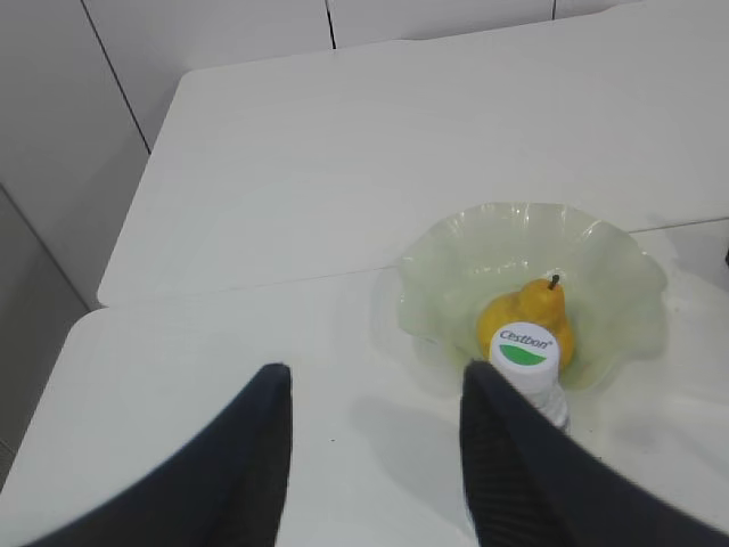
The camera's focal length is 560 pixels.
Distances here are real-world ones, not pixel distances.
Q: Any idea how far the spot at (11, 431) is from the spot at (11, 133)?
A: 574 millimetres.
Q: Any idea how far the spot at (502, 153) is from the spot at (265, 139)?
A: 339 millimetres.
Q: Any idea how far the spot at (107, 39) is from the spot at (305, 389)?
A: 811 millimetres.
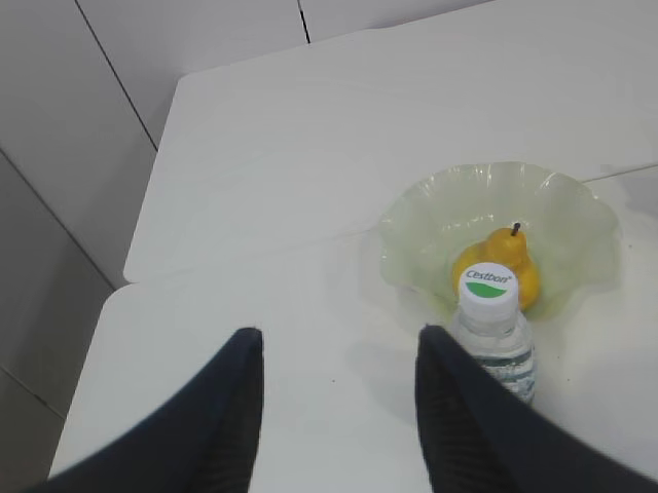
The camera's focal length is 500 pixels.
Q: Any idea how far the spot at (482, 319) is from the spot at (300, 381)?
A: 235 millimetres.
Q: Any idea how far the spot at (419, 461) is from the spot at (390, 221)?
A: 230 millimetres.
Q: Any idea how far the spot at (10, 287) is from the spot at (332, 282)?
A: 877 millimetres.
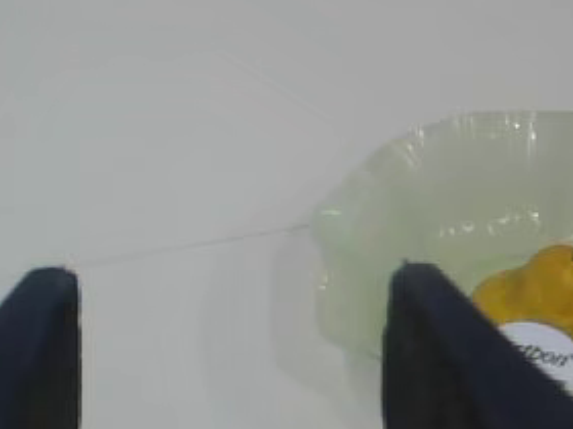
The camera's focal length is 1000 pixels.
Q: Any idea how far the spot at (158, 313) is from the spot at (234, 139)?
A: 157 millimetres.
Q: Any idea how far the spot at (226, 97) is from the spot at (463, 425)?
A: 646 millimetres.
Q: Any idea how far the spot at (240, 203) is from the spot at (486, 231)?
A: 153 millimetres.
